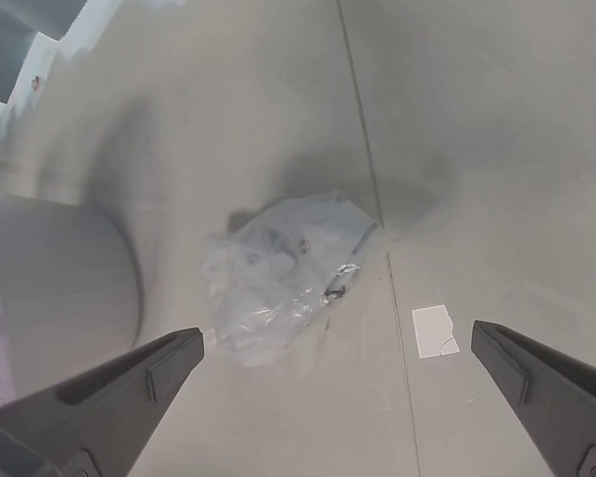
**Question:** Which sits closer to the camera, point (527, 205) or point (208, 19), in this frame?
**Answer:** Point (527, 205).

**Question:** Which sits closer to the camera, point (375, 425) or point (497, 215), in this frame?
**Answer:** Point (497, 215).

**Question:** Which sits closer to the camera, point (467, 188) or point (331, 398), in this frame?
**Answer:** Point (467, 188).

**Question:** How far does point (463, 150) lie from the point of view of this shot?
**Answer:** About 0.185 m.

